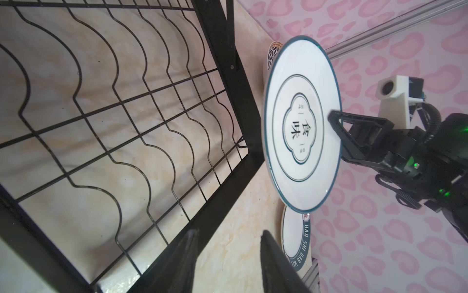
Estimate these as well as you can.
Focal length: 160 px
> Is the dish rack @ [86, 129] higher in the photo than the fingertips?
Yes
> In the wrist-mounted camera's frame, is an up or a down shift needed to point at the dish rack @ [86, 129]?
Up
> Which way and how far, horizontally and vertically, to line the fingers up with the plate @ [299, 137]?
9.4 centimeters to the right; 0.0 centimeters up
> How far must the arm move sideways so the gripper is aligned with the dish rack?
13.9 centimeters to the left
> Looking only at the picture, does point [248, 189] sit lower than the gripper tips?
No
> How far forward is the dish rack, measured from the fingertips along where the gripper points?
8.7 centimeters
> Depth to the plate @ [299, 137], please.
21.5 centimeters
